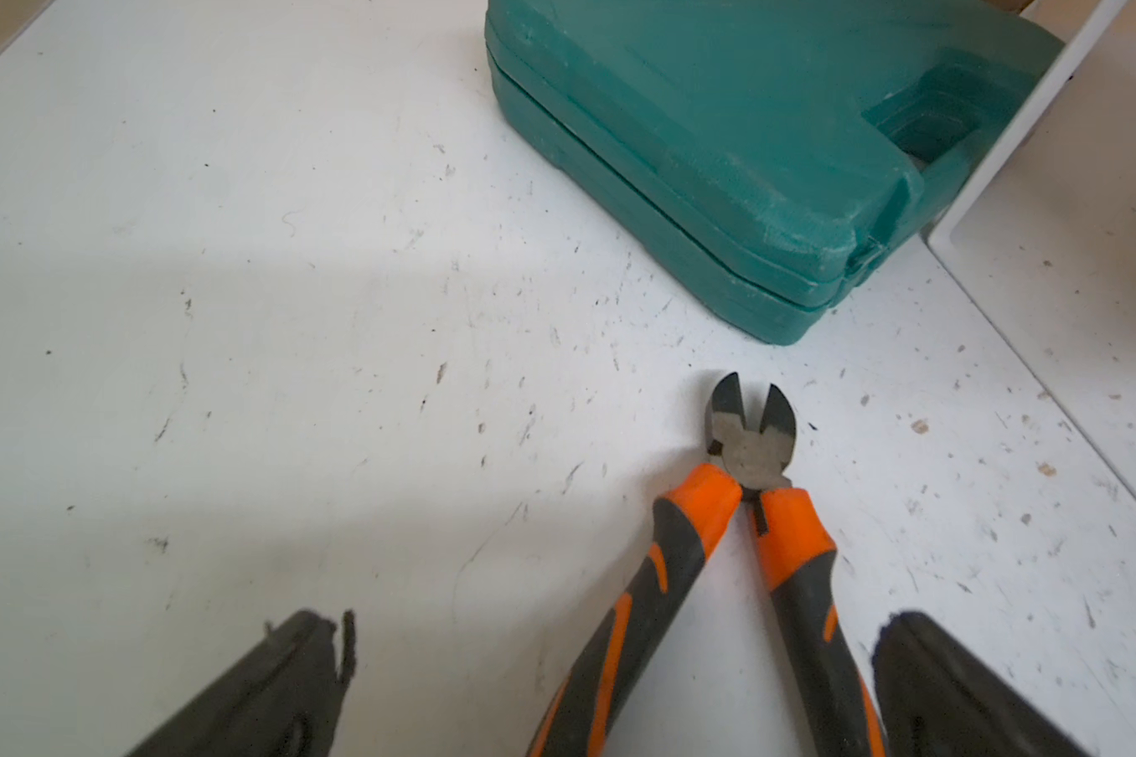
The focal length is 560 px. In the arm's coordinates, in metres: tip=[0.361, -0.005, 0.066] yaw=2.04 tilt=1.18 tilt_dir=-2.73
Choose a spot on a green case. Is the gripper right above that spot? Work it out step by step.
Green case: pixel (724, 83)
Going straight down, the gripper lands at: (587, 687)
Offset right in the image ~ 0.045 m
Offset up in the image ~ 0.181 m
Image right, in the arm's axes = (cos(yaw), sin(yaw)) = (cos(2.04), sin(2.04)) = (-0.452, 0.892)
Image up, in the arm's axes = (-sin(yaw), cos(yaw)) = (-0.892, -0.452)
Move = offset right * image right + offset up * image up = 0.045 * (-0.452, 0.892) + 0.181 * (-0.892, -0.452) = (-0.182, -0.042) m
New position = tip + move = (0.361, -0.005) + (-0.182, -0.042) = (0.179, -0.047) m
Distance to move = sqrt((-0.182)**2 + (-0.042)**2) = 0.187 m
Lined up (within 0.02 m)? 0.187 >= 0.02, so no
